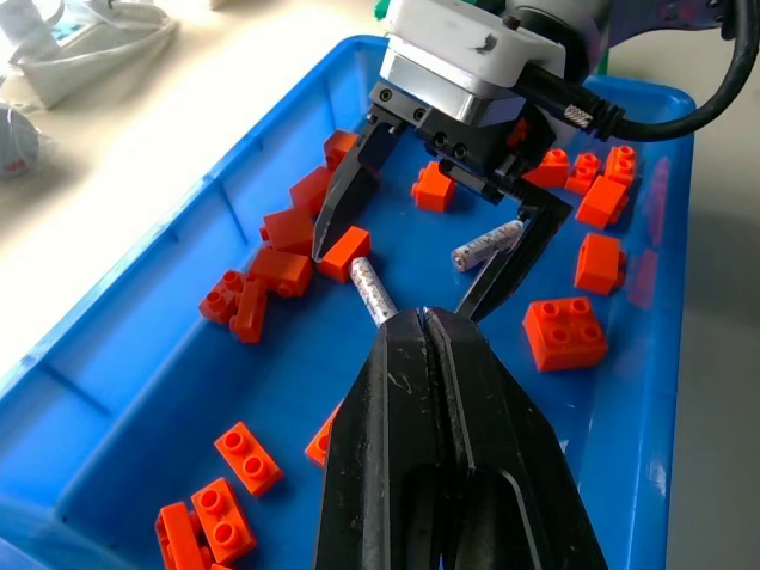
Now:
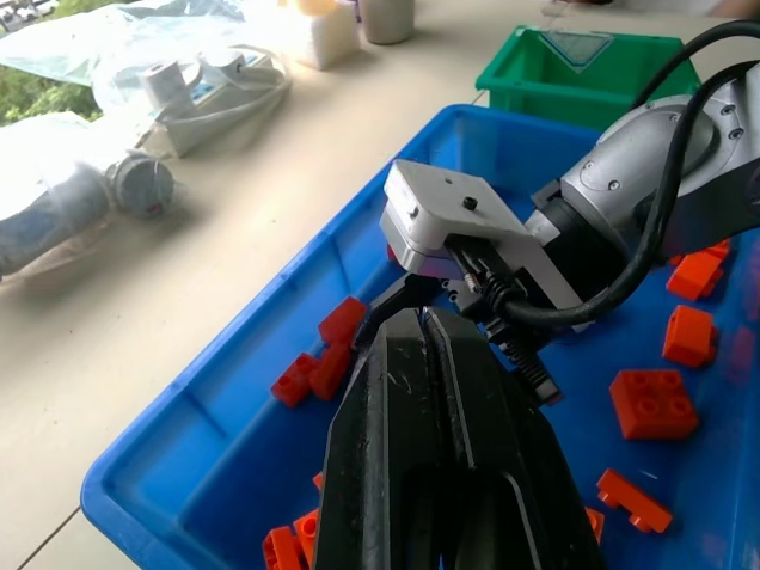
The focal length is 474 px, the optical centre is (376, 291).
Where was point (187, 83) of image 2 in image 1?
[44, 18]
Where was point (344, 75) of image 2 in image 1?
[240, 15]
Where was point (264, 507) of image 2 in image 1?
[158, 485]
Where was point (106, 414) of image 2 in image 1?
out of view
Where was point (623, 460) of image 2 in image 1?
[538, 393]
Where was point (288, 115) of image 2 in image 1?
[176, 59]
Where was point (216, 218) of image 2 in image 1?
[94, 173]
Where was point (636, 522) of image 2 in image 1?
hidden
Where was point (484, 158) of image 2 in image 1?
hidden
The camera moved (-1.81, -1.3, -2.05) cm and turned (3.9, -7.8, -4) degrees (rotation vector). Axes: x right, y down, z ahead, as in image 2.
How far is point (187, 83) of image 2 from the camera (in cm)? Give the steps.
In image 1: (44, 18)
Lens distortion: small
With the camera's turn undone = (44, 18) rotated by (-3.9, 7.8, 4) degrees = (158, 60)
Shift in x = 158 - 187 = -29 px
Pixels from centre = 158 - 376 = -218 px
Depth = (focal length * move right - pixels from centre * move ahead) / shift = (474 * (-1.81) - (-218) * (-2.05)) / (-29) = (-857.94 - 446.9) / (-29) = -1304.84 / (-29) = 45.0 cm
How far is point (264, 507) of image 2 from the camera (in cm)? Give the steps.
In image 1: (158, 485)
Lens distortion: small
With the camera's turn undone = (158, 485) rotated by (-3.9, 7.8, 4) degrees = (214, 499)
Shift in x = 214 - 264 = -50 px
Pixels from centre = 214 - 376 = -162 px
Depth = (focal length * move right - pixels from centre * move ahead) / shift = (474 * (-1.81) - (-162) * (-2.05)) / (-50) = (-857.94 - 332.1) / (-50) = -1190.04 / (-50) = 23.8 cm
